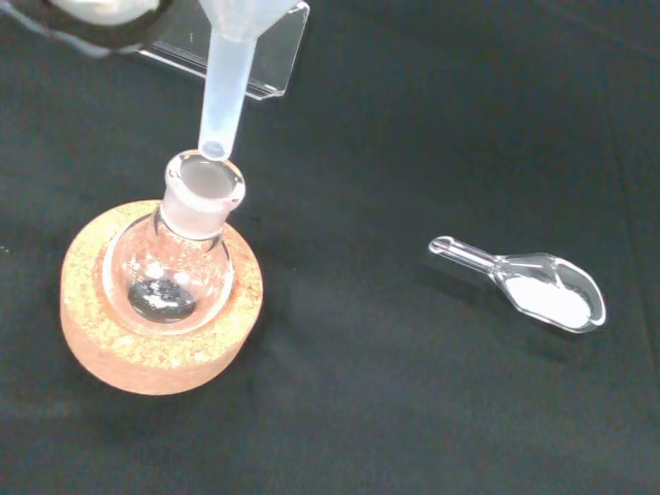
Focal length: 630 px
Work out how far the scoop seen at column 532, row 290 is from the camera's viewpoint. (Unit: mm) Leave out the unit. 359
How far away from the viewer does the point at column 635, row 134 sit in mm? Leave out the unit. 506
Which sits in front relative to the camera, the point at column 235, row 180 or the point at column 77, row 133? point at column 235, row 180
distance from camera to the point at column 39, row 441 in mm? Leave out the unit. 236
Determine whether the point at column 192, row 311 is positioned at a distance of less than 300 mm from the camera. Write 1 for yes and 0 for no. 1
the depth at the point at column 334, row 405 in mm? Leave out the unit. 286
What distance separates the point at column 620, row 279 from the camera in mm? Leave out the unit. 405
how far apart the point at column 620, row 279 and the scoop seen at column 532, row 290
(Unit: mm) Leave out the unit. 83
